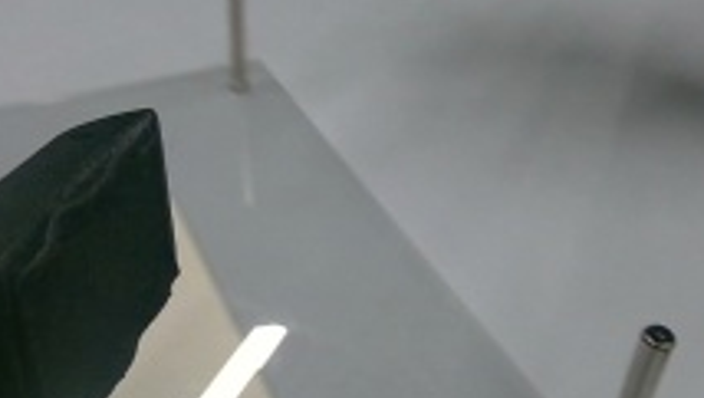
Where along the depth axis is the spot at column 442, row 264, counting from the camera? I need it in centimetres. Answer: 23.6 centimeters from the camera.
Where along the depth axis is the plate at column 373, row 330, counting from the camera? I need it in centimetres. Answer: 21.3 centimeters from the camera.
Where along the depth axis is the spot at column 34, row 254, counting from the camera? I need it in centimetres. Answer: 6.9 centimeters from the camera.
